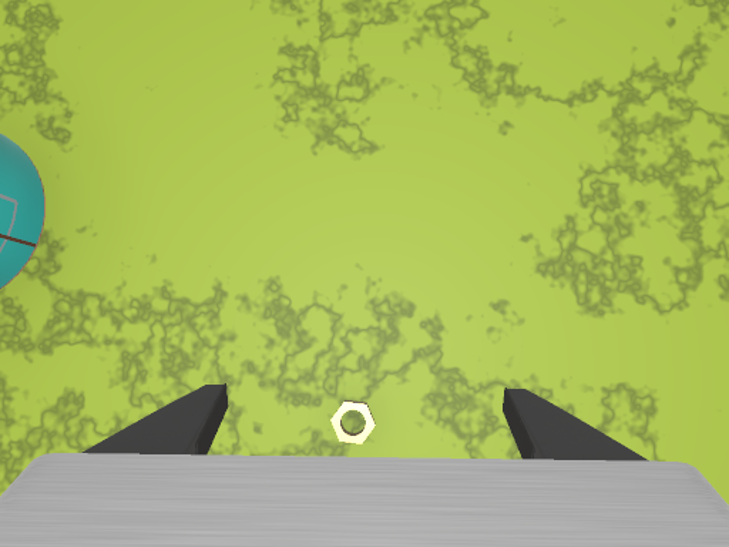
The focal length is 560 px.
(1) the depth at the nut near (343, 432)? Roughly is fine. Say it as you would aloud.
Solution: Eighteen centimetres
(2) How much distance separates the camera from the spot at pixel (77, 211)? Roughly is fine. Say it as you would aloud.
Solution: Twenty centimetres
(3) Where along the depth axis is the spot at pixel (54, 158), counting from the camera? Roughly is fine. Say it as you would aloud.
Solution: Twenty-one centimetres
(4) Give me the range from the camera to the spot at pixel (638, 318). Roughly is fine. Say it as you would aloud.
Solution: Nineteen centimetres
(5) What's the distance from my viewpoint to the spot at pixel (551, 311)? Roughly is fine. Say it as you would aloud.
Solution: Nineteen centimetres
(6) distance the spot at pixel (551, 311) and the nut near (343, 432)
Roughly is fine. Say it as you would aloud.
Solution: Eight centimetres
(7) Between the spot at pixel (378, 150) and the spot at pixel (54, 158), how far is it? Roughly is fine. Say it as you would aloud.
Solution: Twelve centimetres
